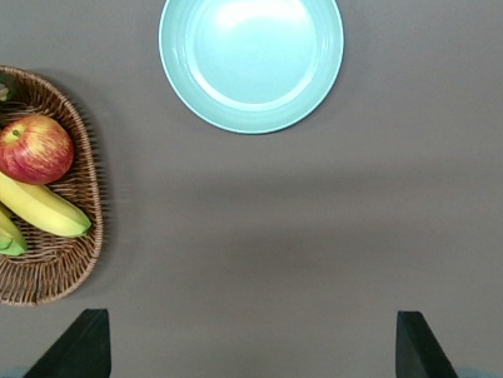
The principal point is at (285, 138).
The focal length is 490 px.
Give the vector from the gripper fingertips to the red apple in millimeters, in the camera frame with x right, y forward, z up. (-247, 328, 52)
